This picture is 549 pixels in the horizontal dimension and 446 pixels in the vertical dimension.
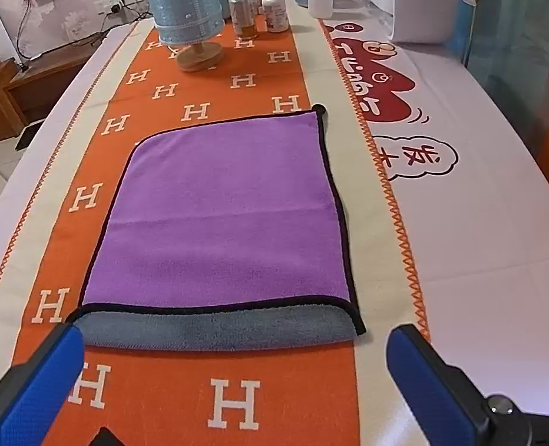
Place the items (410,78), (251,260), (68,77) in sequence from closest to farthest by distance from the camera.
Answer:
(251,260), (410,78), (68,77)

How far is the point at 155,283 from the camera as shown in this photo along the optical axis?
14.37 inches

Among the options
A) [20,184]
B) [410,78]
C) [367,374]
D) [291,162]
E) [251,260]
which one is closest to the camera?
[367,374]

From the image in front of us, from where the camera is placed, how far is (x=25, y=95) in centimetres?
195.8

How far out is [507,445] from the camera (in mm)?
56

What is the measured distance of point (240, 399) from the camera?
0.289 meters

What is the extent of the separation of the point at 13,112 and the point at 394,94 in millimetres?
2553

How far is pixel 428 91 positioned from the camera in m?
0.551

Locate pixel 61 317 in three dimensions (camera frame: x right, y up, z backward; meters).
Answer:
(-0.240, -0.109, -0.350)

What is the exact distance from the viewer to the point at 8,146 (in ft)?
6.521

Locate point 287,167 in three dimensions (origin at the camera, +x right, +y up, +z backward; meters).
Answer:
(0.017, 0.071, -0.453)

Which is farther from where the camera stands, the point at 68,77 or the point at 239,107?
the point at 68,77

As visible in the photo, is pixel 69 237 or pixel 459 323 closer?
pixel 459 323

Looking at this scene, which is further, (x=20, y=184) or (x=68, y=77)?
(x=68, y=77)

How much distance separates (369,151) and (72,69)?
2.177 meters

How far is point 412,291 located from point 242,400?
0.192m

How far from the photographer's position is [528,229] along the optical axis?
36.5cm

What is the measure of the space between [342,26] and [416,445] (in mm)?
814

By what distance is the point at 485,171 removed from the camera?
42.9cm

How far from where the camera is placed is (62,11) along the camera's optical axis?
185.9 centimetres

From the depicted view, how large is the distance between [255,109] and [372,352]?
40.2cm

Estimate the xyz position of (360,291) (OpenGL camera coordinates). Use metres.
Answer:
(0.086, -0.067, -0.344)

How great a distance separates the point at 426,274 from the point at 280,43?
575 mm
